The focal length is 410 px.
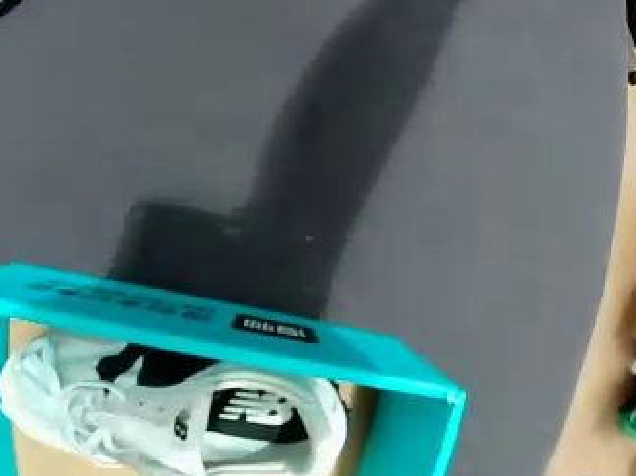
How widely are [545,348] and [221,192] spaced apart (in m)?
0.346

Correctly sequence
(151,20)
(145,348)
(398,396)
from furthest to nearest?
(151,20)
(398,396)
(145,348)

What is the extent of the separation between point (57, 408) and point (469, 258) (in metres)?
0.362

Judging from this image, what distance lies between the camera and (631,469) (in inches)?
48.44

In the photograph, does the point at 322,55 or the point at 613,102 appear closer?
the point at 322,55

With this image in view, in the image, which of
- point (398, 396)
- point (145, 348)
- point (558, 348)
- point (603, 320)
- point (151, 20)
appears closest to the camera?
point (145, 348)

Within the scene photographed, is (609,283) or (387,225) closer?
(387,225)

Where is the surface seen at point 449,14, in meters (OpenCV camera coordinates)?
(0.123, -0.235, 0.362)

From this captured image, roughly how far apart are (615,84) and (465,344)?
0.375 meters

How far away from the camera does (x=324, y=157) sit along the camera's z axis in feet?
1.134

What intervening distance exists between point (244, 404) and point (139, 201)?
188mm

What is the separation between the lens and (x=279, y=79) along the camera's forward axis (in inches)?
13.50

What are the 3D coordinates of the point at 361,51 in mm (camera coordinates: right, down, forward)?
(36, -173, 351)

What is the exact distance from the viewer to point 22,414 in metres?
0.243

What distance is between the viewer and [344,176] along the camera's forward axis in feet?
1.139

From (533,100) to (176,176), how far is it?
34.7 cm

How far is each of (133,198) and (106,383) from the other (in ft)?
0.514

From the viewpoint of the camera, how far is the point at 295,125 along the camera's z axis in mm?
344

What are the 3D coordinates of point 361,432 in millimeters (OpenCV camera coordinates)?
(38, 173, 339)

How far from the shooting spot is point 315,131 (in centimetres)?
34.5

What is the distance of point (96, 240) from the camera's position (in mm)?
322

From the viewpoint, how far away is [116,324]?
0.191 meters

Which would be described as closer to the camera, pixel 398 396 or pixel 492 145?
pixel 398 396
